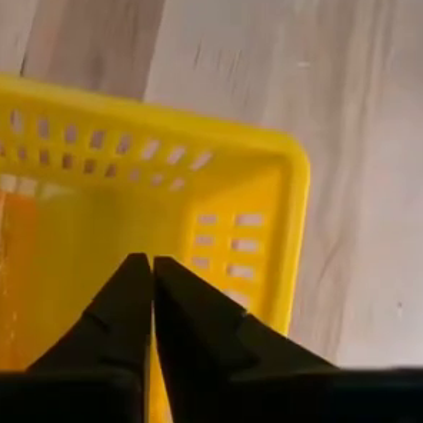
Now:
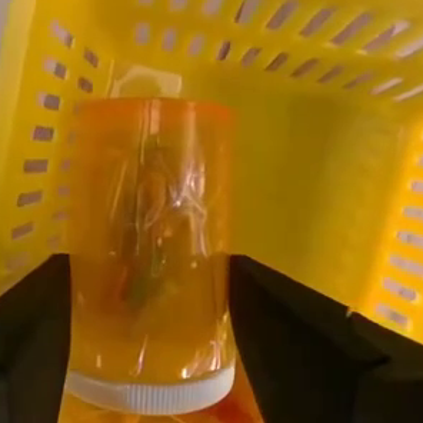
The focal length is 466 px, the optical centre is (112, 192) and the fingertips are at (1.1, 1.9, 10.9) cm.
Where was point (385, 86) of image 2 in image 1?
[157, 180]
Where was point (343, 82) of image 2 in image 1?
[123, 176]
